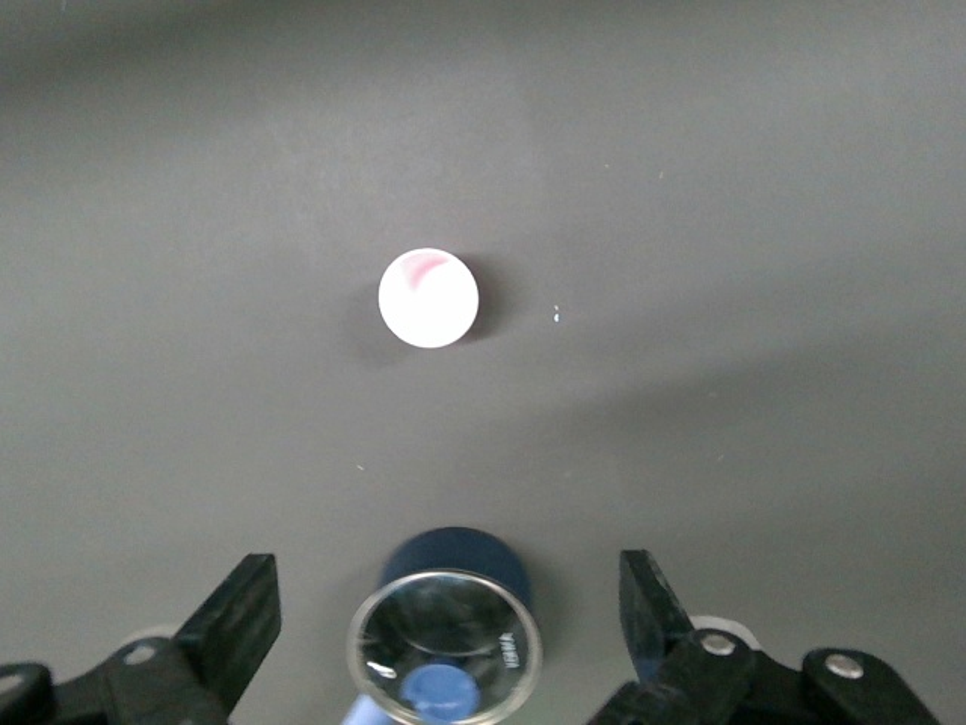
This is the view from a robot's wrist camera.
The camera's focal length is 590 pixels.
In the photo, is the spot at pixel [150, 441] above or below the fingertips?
In the photo, the spot at pixel [150, 441] is above the fingertips.
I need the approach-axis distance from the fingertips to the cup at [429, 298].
It's 32.0 cm.
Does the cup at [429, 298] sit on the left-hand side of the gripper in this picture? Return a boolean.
true
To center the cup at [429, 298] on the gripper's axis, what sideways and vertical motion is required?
Go 3.8 cm left and 9.2 cm up.
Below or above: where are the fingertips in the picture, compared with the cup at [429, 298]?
In the picture, the fingertips are below the cup at [429, 298].
